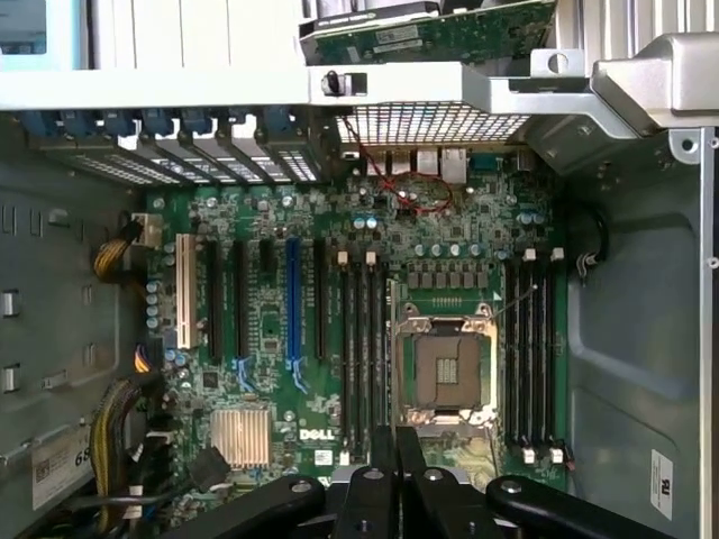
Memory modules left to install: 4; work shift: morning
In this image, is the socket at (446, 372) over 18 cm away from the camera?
Yes.
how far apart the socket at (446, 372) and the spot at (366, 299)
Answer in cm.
8.2
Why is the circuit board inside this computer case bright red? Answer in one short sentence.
The circuit board is actually green, not red.
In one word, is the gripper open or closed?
Closed
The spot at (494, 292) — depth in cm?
33.5
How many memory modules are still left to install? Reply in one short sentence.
There are 4 memory modules left to install.
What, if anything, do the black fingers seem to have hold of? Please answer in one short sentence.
They seem to have hold of a thin, pale strip seen edge-on.
